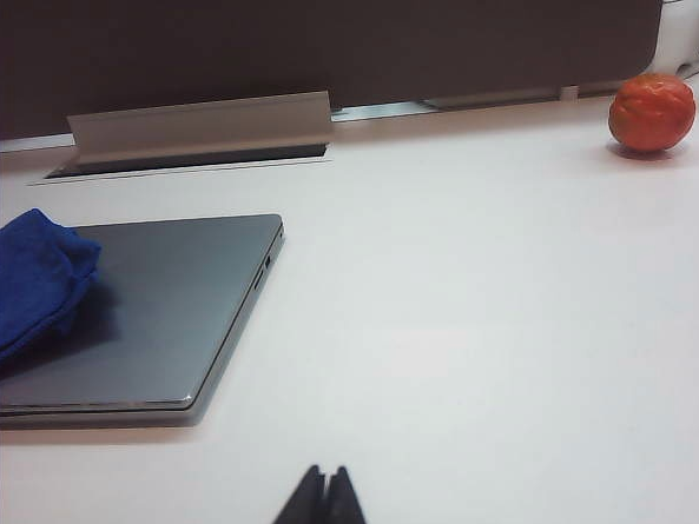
How far must the fingertips go to be at the laptop at x=160, y=309?
Options: 0.076 m | 0.611 m | 0.305 m | 0.153 m
Answer:
0.305 m
